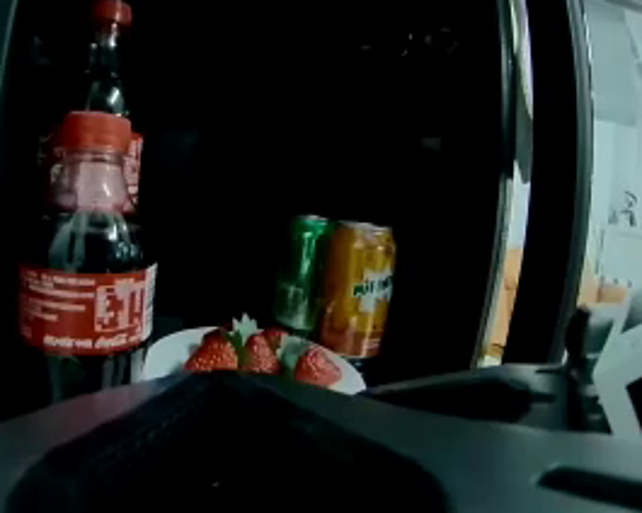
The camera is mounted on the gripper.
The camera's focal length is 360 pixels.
(1) Depth estimate for point (383, 296), please. Measure in cm. Return JSON.
Solution: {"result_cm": 31.4}
(2) Depth estimate for point (342, 243), please. Measure in cm. Return JSON.
Solution: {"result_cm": 30.8}
(3) Depth estimate for point (88, 141), please. Measure in cm. Return JSON.
Solution: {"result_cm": 11.4}
